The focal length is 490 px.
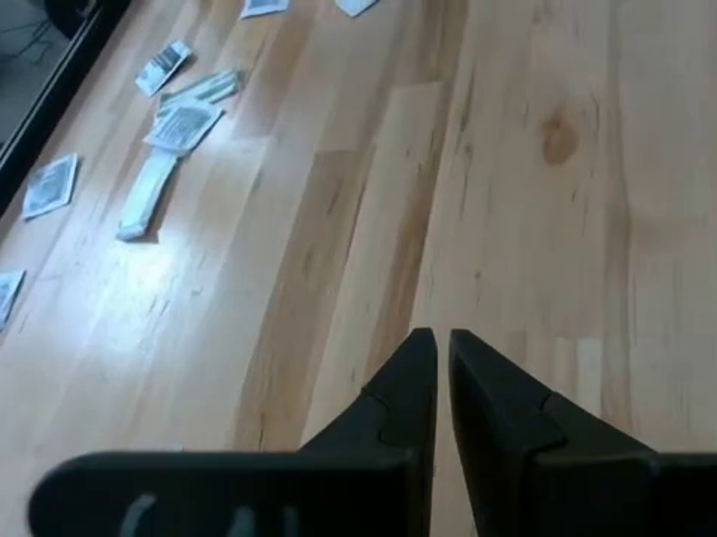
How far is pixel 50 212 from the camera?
0.43 metres

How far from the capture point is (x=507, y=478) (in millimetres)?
65

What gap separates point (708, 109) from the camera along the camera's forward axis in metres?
0.22

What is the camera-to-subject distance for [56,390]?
0.32m

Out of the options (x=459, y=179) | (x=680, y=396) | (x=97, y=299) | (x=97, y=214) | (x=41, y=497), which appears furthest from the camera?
(x=97, y=214)

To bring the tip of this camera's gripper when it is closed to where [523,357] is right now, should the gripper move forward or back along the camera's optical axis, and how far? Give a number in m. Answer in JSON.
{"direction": "forward", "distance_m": 0.098}

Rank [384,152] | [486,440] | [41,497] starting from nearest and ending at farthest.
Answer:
[41,497] → [486,440] → [384,152]

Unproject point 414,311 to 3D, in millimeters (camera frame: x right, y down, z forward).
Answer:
(28, 21, 240)

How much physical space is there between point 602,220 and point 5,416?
381 millimetres

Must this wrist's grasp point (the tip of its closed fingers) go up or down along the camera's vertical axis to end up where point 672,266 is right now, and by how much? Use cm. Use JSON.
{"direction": "up", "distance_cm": 2.1}

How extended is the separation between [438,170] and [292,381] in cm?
14.0

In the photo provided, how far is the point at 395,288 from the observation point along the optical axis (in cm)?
25.0

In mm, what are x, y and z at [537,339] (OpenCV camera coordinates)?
(79, 31, 207)

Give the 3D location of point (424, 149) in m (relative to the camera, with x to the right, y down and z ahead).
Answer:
(0.040, -0.070, 0.284)

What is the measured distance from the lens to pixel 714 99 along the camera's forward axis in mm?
221

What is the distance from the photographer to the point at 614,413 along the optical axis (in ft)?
0.59

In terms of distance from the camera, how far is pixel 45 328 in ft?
1.17

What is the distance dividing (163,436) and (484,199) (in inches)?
8.48

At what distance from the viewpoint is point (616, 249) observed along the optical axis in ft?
0.69

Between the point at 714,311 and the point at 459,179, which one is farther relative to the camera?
the point at 459,179

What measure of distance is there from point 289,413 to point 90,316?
0.18 m

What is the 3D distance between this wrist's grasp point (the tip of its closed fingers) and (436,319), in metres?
0.12

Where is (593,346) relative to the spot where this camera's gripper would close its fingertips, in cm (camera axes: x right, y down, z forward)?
(8.0, 1.3, 8.7)

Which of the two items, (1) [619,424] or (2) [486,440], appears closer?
(2) [486,440]

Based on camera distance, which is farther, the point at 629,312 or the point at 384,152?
the point at 384,152

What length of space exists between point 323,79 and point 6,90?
339.0 cm
